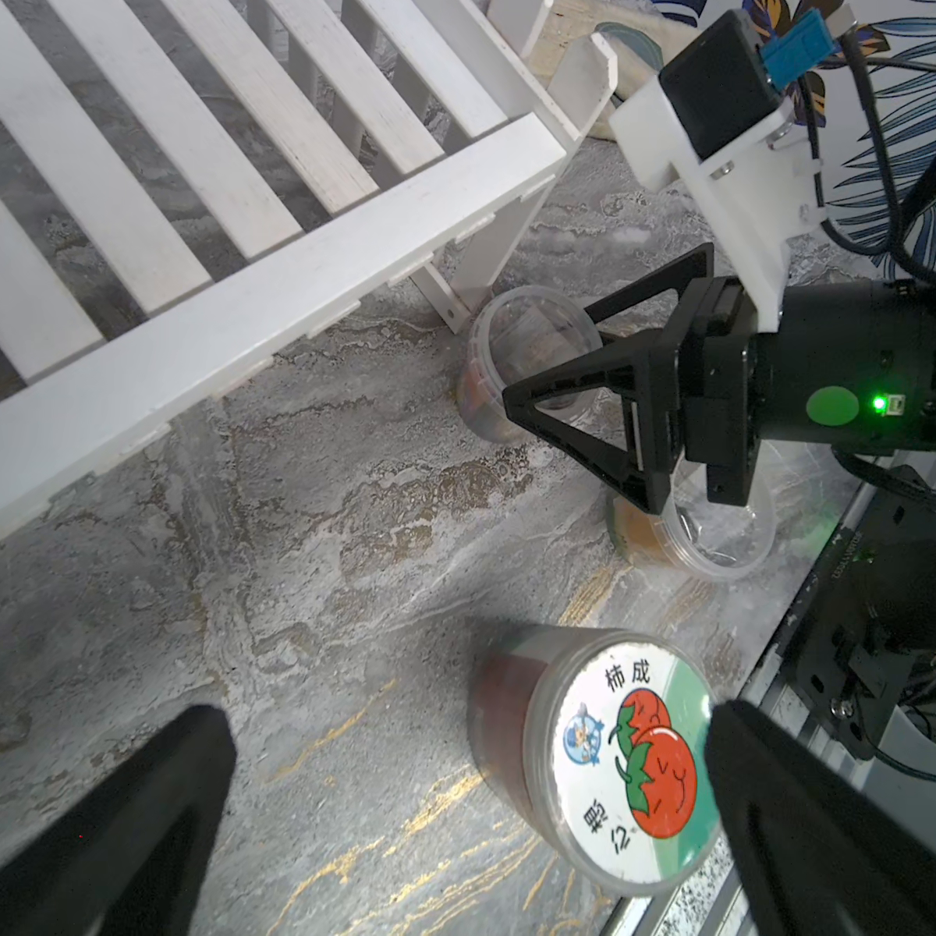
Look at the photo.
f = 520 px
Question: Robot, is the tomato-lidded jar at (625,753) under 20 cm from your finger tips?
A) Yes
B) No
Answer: A

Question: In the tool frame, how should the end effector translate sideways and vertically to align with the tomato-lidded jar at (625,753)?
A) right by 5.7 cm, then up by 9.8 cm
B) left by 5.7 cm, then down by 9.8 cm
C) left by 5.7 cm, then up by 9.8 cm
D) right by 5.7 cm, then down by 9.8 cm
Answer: D

